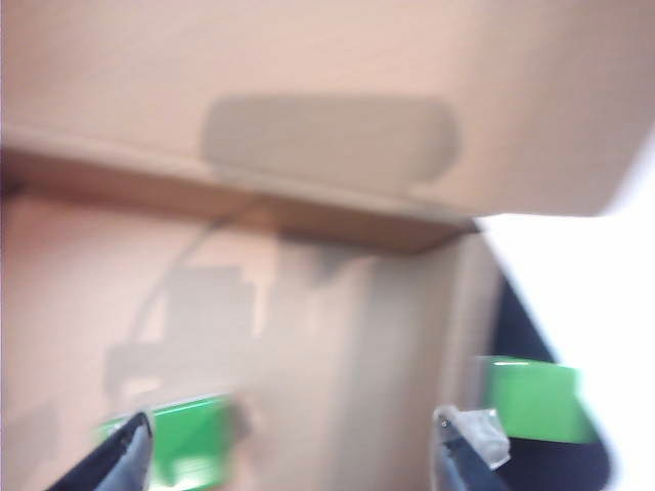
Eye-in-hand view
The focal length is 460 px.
sideways offset of the tile at column 189, row 441 from fingertips ... left: 0.047 m
Gripper-view vertical move to the tile at column 189, row 441 ... down
